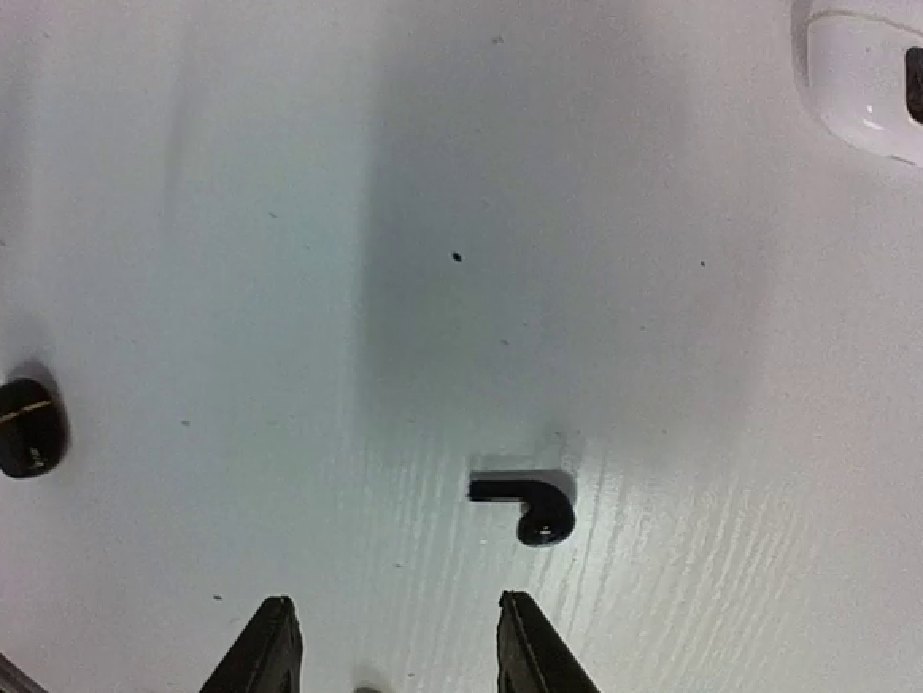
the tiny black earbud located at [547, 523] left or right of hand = right
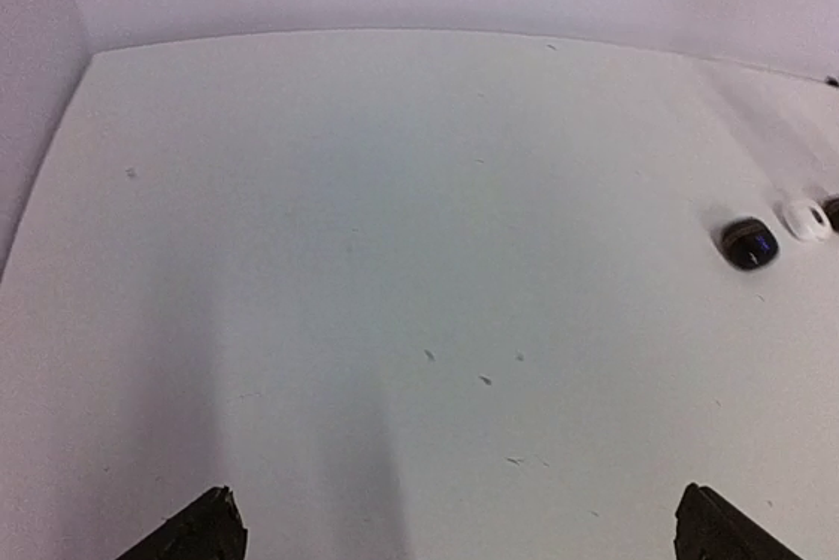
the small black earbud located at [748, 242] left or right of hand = right
